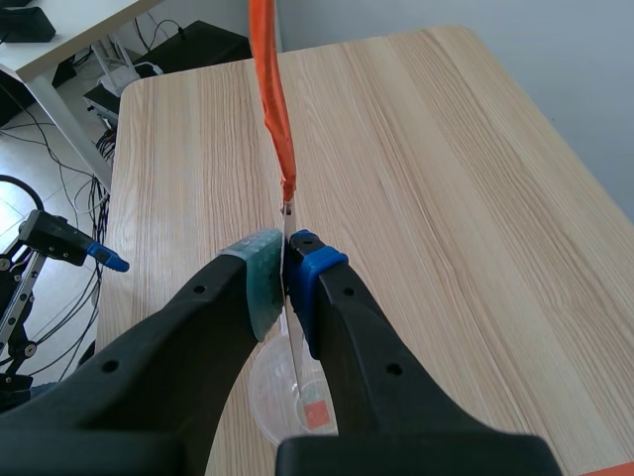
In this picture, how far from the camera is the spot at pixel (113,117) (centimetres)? ~102.2 cm
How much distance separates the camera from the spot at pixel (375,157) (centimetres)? ~52.3 cm
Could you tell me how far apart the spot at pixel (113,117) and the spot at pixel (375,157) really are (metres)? ~0.831 m
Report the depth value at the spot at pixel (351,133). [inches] ~21.6 in
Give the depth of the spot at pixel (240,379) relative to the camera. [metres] ~0.373 m
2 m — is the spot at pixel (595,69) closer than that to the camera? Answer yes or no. Yes
